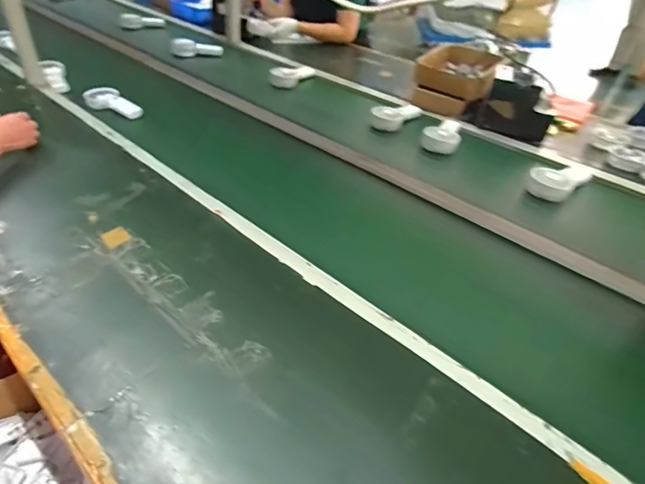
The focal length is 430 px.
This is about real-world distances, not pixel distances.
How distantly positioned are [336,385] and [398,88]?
5.096 feet

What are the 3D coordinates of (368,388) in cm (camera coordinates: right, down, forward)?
(6.1, 20.0, 60.4)

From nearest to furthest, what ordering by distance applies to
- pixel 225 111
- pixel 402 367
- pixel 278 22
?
1. pixel 402 367
2. pixel 225 111
3. pixel 278 22

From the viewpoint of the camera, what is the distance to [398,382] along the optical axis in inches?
23.91

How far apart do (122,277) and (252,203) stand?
0.57m

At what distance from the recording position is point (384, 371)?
0.62 meters

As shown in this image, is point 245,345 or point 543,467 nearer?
point 543,467

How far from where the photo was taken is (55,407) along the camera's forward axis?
54.1 cm

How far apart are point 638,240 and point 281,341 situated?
104.0 cm

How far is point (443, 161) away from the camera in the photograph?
3.946 feet

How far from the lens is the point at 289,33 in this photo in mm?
1716

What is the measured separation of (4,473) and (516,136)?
53.35 inches

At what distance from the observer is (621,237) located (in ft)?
3.90

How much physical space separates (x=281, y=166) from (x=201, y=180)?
0.23 metres

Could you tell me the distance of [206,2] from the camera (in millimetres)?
1763

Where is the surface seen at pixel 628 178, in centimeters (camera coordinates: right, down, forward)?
(74.5, -15.5, 113.5)

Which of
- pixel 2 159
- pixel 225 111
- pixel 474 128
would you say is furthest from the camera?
pixel 474 128

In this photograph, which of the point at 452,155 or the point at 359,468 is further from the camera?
the point at 452,155

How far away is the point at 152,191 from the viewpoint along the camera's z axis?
2.835 feet

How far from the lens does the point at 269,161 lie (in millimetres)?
1171

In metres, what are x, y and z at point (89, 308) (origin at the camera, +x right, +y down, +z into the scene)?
(-0.369, 0.105, 0.661)

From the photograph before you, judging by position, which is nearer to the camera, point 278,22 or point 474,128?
point 474,128

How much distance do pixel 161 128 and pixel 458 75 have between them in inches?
34.38
